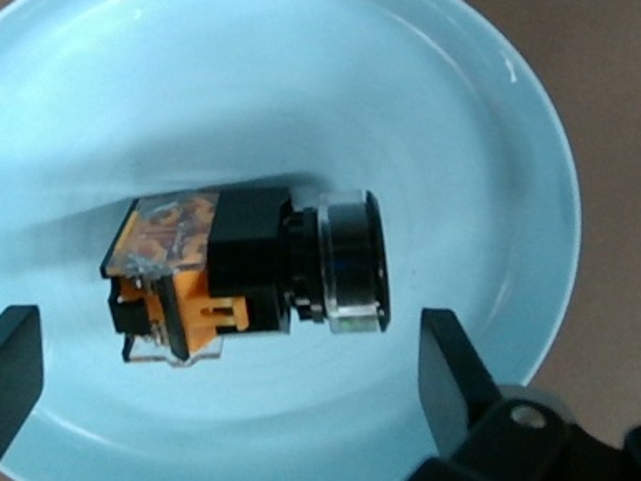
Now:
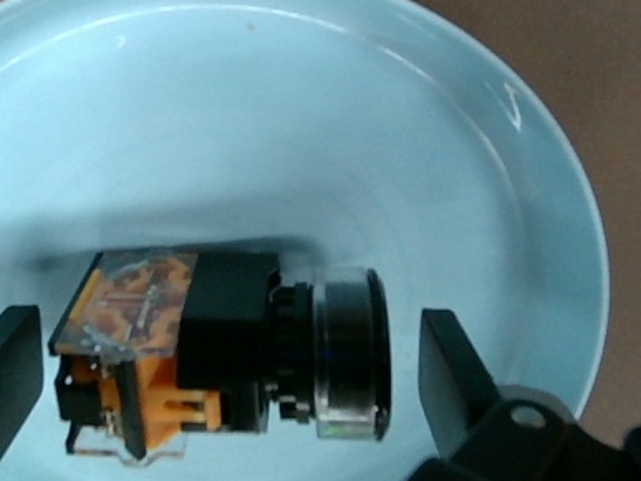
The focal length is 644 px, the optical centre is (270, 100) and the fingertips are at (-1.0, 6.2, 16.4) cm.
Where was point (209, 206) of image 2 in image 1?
[227, 151]
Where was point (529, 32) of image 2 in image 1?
out of view
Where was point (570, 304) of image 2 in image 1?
[546, 212]
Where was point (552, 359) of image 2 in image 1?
[535, 262]
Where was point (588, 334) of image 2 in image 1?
[563, 236]
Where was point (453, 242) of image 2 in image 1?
[440, 166]
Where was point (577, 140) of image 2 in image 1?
[544, 67]
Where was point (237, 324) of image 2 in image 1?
[255, 242]
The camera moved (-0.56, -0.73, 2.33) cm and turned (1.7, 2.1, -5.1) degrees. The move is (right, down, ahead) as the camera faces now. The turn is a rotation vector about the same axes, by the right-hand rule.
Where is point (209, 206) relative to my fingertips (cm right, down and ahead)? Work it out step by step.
Same point in image 1: (227, 151)
Lens distortion: small
Without the rotation = (227, 151) rotated by (-1.7, -2.1, 5.1) degrees = (198, 165)
Parallax in y = 165 - 206 = -41 px
Pixels from centre = 165 - 100 = 65 px
Depth = (focal length · move down - pixels from centre · move ahead) / parallax = (644 · (-0.73) - 65 · 2.33) / (-41) = (-470.12 - 151.45) / (-41) = -621.57 / (-41) = 15.2 cm
Right of the camera = (x - centre x) · depth / focal length = (209 - 270) · 15.2 / 644 = -1.4 cm
Down from the camera = (y - centre y) · depth / focal length = (206 - 100) · 15.2 / 644 = 2.5 cm
Offset = (right, down, depth) - fingertips = (-1.4, 2.5, 15.2) - (-1.0, 6.2, 16.4) = (-0.4, -3.7, -1.2) cm
Between the fingers? no
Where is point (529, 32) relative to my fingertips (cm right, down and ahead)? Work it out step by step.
Same point in image 1: out of view, so can't triangulate
Estimated depth ≈ 14.8 cm
Right of the camera = (x - centre x) · depth / focal length = (529 - 270) · 14.8 / 644 = 6.0 cm
Down from the camera = (y - centre y) · depth / focal length = (32 - 100) · 14.8 / 644 = -1.6 cm
Offset = (right, down, depth) - fingertips = (6.0, -1.6, 14.8) - (-1.0, 6.2, 16.4) = (7.0, -7.8, -1.6) cm
Between the fingers? no
